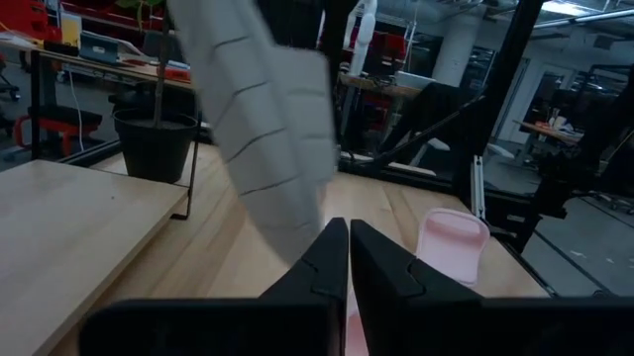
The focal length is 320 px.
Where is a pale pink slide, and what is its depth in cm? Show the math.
Pixel: (454, 233)
Endpoints: (419, 236), (481, 253)
Span in the image = sqrt((481 - 419)^2 + (253 - 236)^2) = 64 px
Physical span: about 9.7 cm
Depth = focal length * physical span / span in the image = 320 * 9.7 / 64 = 48.5 cm
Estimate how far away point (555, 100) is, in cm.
438.8
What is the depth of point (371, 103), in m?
3.156
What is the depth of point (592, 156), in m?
0.751
